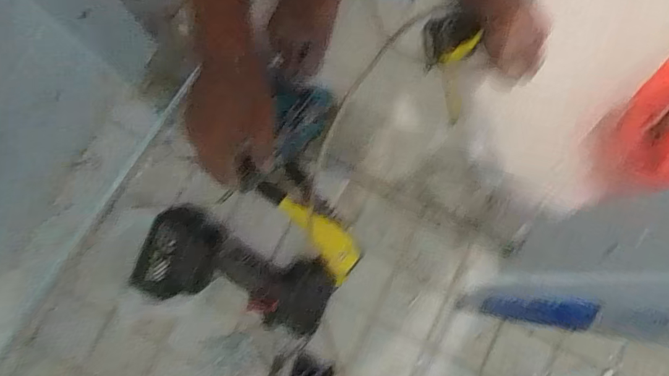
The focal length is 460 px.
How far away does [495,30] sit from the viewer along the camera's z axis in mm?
702

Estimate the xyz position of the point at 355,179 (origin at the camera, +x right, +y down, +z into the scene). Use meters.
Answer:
(0.030, -0.013, 0.668)

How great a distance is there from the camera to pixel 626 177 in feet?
2.086

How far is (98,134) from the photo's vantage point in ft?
2.329

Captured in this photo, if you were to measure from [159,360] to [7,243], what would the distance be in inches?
10.50

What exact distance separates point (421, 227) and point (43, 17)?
1.768 ft

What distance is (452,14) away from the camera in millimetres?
730

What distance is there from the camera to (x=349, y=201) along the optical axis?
67.2 cm

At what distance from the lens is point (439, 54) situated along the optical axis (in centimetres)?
73.5

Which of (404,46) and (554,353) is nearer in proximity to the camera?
(554,353)

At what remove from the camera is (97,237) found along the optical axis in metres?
0.653

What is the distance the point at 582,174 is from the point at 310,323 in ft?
1.557

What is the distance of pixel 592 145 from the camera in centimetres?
72.9

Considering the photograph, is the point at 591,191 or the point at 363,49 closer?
the point at 591,191

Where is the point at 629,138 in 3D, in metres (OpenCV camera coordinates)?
(0.425, -0.071, 0.661)

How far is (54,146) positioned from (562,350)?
0.765 m

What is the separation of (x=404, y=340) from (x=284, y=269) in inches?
7.77

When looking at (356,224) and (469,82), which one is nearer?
(356,224)

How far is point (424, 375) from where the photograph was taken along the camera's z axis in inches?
25.06

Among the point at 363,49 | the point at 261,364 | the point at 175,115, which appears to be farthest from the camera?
the point at 363,49

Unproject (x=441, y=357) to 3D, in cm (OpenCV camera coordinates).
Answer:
(14.9, 23.7, 64.1)

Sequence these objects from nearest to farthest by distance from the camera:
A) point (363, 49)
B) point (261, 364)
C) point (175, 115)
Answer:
point (261, 364)
point (175, 115)
point (363, 49)

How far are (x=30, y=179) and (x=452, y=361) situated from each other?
632 millimetres
